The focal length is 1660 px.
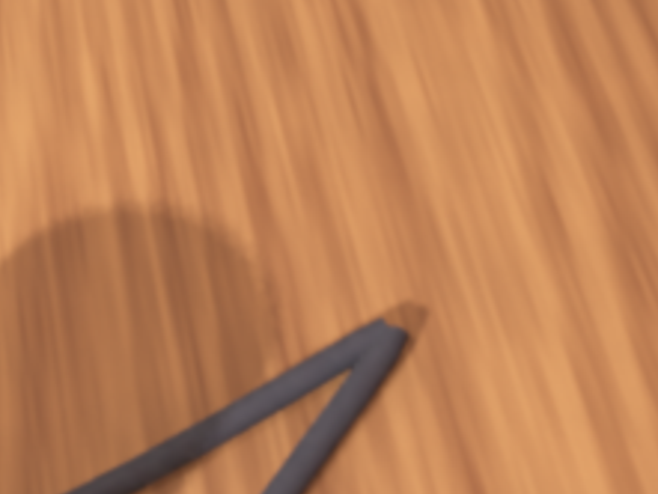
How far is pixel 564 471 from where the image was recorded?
33.1 cm

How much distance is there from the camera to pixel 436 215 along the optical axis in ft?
1.215

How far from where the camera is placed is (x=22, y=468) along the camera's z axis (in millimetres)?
341

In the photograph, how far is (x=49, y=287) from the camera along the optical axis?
1.208 feet

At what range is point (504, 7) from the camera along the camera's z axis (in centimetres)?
40.5

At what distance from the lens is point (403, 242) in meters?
0.367

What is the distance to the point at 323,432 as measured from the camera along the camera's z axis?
333 millimetres
